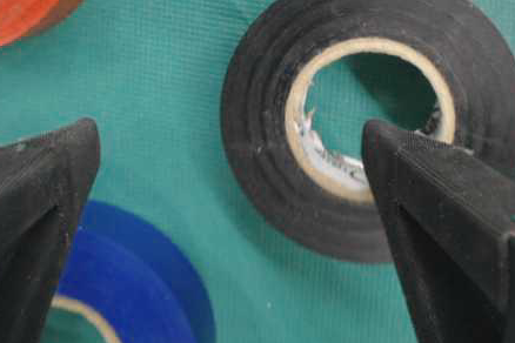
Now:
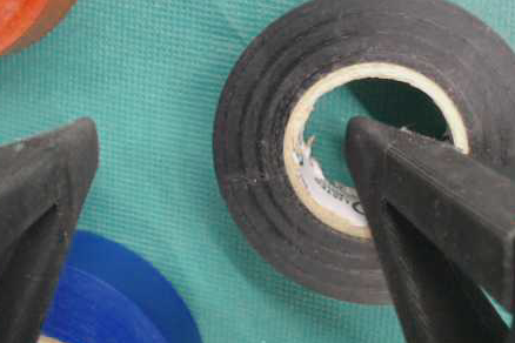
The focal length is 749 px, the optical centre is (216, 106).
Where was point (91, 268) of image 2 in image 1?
[108, 233]
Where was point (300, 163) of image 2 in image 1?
[301, 133]
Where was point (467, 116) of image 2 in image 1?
[453, 87]
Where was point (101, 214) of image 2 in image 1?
[118, 186]
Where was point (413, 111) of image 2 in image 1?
[403, 82]
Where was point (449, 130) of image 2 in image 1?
[438, 101]
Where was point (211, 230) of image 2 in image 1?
[219, 199]
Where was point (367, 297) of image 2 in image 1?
[366, 257]
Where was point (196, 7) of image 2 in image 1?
out of view
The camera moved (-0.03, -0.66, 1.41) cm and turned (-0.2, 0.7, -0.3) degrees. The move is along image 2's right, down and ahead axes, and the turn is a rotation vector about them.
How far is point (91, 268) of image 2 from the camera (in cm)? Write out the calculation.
In image 1: (108, 233)
Lens distortion: small
Corrected for the turn = (108, 233) rotated by (0.2, -0.7, 0.3) degrees = (98, 230)
Disparity in y = 230 - 268 = -38 px
Pixels from centre = 230 - 106 = 124 px
Depth = (focal length · move down - pixels from centre · move ahead) / disparity = (749 · (-0.66) - 124 · 1.41) / (-38) = (-494.34 - 174.84) / (-38) = -669.18 / (-38) = 17.6 cm
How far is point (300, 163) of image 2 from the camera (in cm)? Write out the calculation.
In image 1: (301, 133)
Lens distortion: small
Corrected for the turn = (301, 133) rotated by (0.2, -0.7, 0.3) degrees = (292, 131)
Disparity in y = 131 - 163 = -32 px
Pixels from centre = 131 - 106 = 25 px
Depth = (focal length · move down - pixels from centre · move ahead) / disparity = (749 · (-0.66) - 25 · 1.41) / (-32) = (-494.34 - 35.25) / (-32) = -529.59 / (-32) = 16.5 cm
